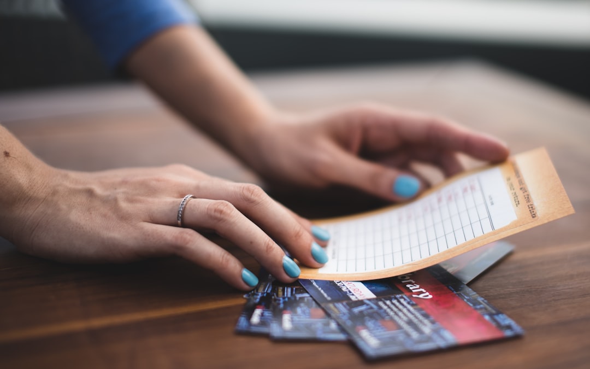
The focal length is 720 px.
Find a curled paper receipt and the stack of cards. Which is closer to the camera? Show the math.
Curled paper receipt: at (446, 221), depth ≈ 42.3 cm
Stack of cards: at (384, 310), depth ≈ 36.9 cm
Comparison: 36.9 < 42.3
Closer: stack of cards
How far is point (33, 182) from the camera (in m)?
0.412
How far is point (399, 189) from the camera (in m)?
0.479
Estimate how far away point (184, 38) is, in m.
0.570
